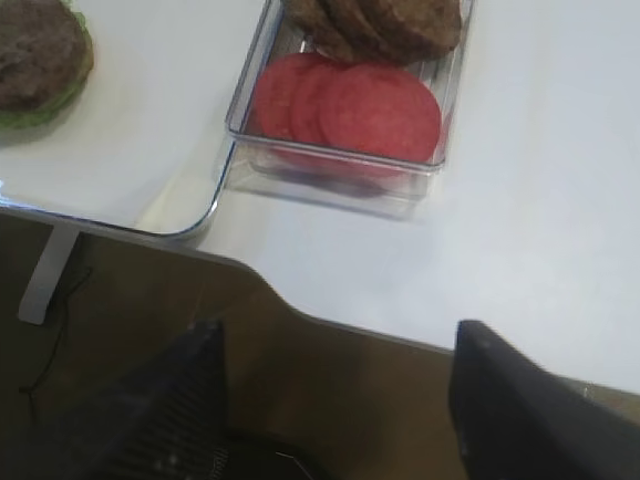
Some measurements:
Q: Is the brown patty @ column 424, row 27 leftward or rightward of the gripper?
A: Right, that's it.
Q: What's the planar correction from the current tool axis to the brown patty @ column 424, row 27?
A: It's 0.055 meters right and 0.072 meters up in the gripper's frame.
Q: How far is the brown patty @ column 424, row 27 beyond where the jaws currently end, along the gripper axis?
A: 0.268 meters ahead.
